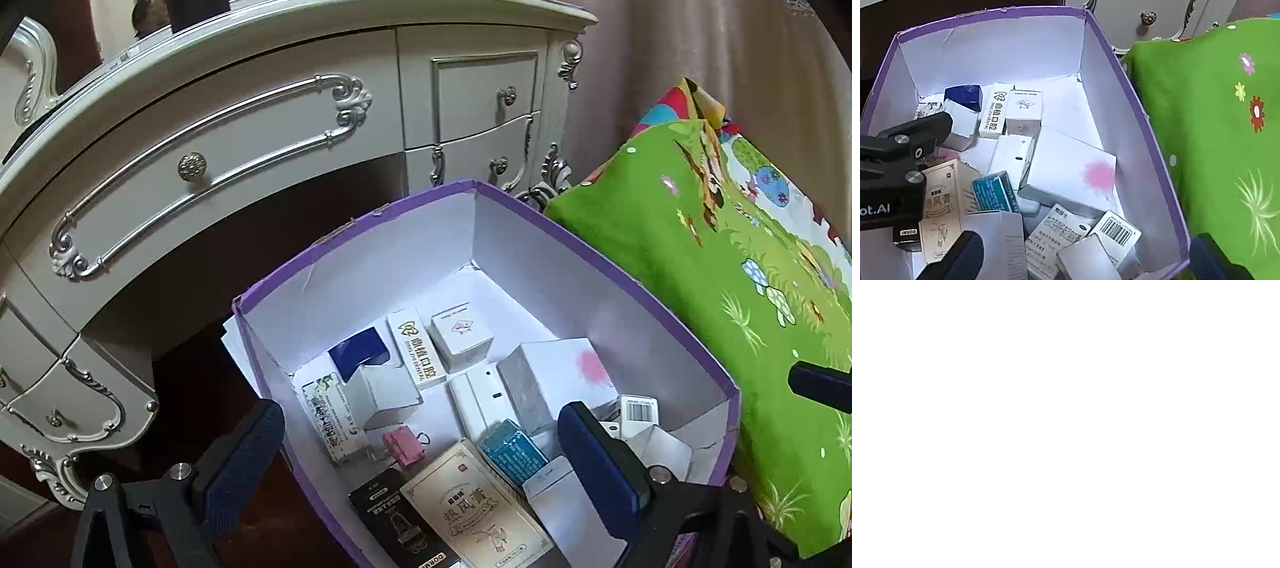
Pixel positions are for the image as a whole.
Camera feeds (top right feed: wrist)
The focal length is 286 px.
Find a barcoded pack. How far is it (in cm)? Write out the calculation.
Position in the image: (1117, 232)
Endpoints: (1096, 223), (1130, 251)
Size in pixels = sqrt((1130 - 1096)^2 + (251 - 223)^2) = 44 px
Real size ≈ 4.0 cm
Depth = focal length * real size / size in pixels = 286 * 4.0 / 44 = 26.0 cm
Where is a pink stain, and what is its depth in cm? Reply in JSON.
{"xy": [1100, 176], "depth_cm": 28.3}
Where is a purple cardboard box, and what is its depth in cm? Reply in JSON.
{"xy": [1135, 148], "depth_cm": 24.7}
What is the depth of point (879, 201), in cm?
7.9
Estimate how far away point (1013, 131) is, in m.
0.322
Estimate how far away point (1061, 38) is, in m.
0.342
